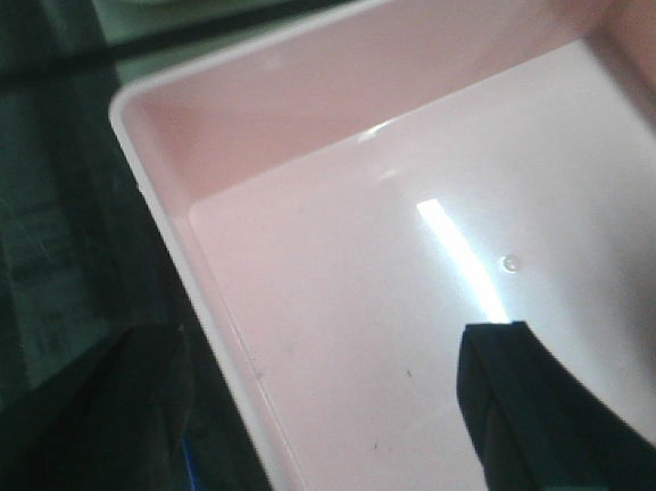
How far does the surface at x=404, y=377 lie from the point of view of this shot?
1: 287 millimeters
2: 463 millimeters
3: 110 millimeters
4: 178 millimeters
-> 1
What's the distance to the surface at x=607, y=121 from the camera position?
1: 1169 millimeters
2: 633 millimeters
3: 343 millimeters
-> 3
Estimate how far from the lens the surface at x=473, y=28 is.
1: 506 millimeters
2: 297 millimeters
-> 2
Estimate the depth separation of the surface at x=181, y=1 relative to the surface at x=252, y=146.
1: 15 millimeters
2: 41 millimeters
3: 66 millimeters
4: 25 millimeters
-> 3
